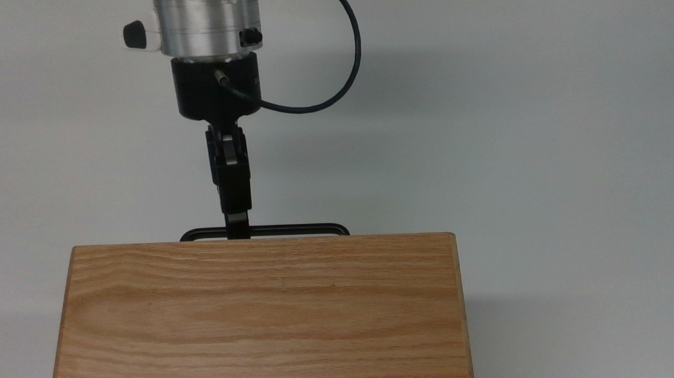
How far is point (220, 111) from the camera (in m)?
0.52
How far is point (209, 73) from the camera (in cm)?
50.8
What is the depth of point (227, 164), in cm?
50.8
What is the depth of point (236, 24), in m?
0.50
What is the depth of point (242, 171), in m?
0.51
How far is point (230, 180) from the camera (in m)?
0.53
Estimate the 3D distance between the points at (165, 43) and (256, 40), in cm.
7.6
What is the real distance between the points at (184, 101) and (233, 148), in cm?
5.8
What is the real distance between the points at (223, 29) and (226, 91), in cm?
5.3
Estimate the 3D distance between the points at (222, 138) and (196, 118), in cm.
2.8
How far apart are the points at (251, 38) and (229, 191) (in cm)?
13.3
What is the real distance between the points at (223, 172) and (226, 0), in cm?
14.1
